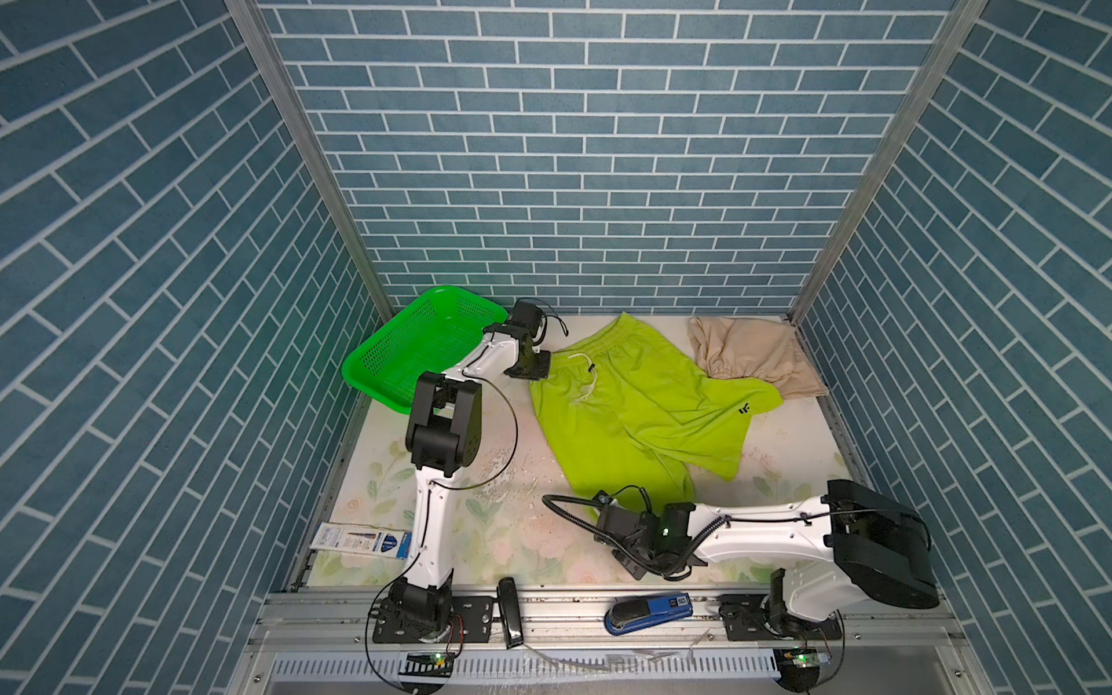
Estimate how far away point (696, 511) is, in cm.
58.2
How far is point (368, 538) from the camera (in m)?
0.834
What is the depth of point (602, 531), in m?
0.626
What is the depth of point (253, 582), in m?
0.753
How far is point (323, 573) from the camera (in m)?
0.809
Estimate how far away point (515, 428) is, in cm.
61.1
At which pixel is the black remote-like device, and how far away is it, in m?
(506, 593), 0.746 m
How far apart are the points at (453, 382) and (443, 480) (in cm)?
14.2
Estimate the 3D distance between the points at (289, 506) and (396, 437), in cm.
23.6
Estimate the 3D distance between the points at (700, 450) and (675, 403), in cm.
12.6
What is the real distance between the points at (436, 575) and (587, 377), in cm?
57.6
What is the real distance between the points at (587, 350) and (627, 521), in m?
0.565
